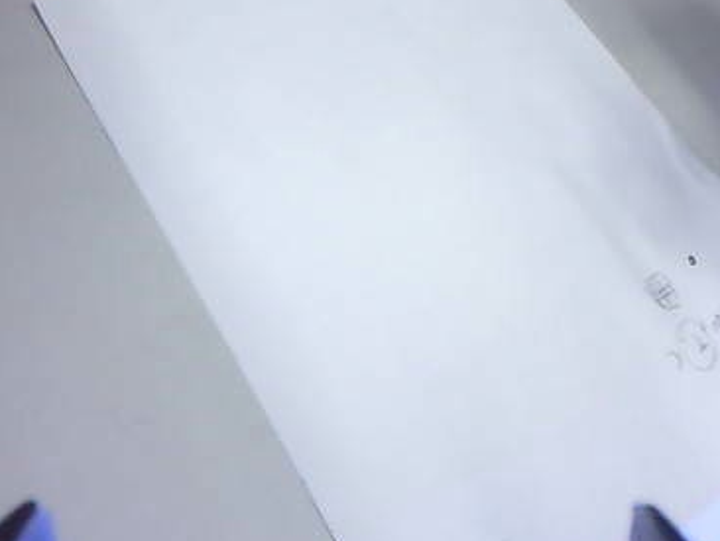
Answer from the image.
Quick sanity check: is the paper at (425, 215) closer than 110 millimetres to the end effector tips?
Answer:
No.
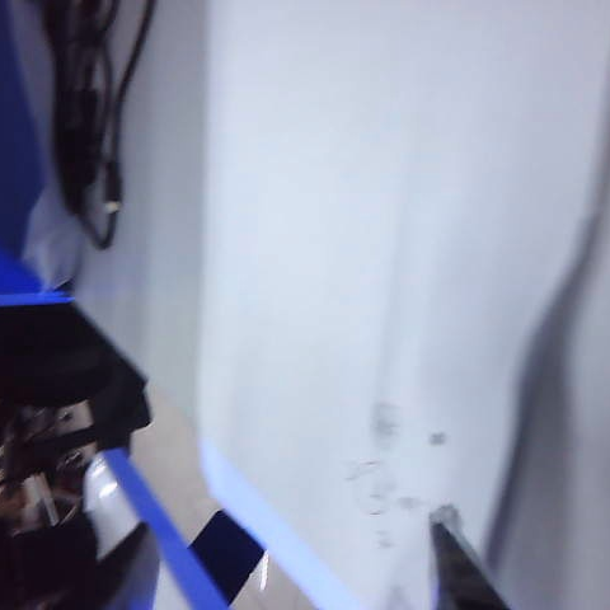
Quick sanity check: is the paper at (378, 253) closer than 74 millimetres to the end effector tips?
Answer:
No.
